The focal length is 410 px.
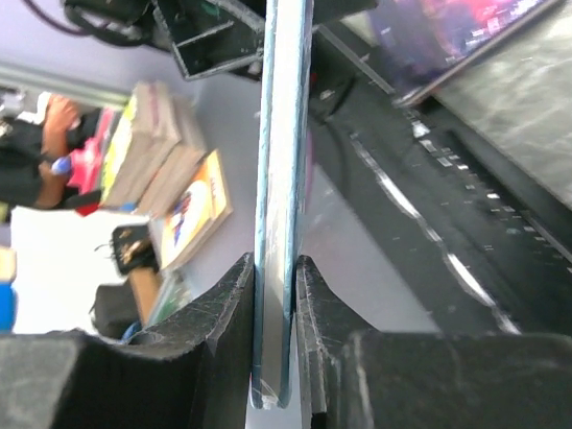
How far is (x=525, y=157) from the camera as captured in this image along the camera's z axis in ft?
1.03

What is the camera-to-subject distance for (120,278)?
96.32 inches

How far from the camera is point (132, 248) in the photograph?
2475 mm

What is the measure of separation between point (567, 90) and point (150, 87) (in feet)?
2.03

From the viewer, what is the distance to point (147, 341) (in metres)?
0.07

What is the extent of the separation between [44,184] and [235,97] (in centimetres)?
100.5

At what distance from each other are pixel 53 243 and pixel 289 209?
107.94 inches

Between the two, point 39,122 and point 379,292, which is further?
point 39,122

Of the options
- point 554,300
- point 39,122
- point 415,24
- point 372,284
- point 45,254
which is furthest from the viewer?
point 45,254

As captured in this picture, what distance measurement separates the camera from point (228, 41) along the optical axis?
0.25 meters

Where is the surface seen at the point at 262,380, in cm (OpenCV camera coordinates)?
(-0.7, 5.2, 12.9)

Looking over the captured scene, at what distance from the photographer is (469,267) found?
0.34 meters

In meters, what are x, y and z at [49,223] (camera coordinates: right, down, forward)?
(-1.487, 0.059, 2.577)

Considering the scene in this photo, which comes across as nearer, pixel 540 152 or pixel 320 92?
pixel 540 152

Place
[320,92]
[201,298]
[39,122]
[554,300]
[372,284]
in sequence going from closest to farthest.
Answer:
[201,298] < [554,300] < [372,284] < [320,92] < [39,122]

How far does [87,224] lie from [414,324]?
2.69 metres

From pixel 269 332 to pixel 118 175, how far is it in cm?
65.1

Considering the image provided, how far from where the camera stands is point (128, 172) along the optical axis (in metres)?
0.71

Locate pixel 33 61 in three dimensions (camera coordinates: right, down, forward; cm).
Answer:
(-40.6, -24.7, 65.6)

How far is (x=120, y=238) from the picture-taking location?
2.50m

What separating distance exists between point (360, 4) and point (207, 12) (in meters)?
0.10

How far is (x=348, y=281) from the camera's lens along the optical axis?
17.76 inches

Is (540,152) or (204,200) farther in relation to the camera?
(204,200)
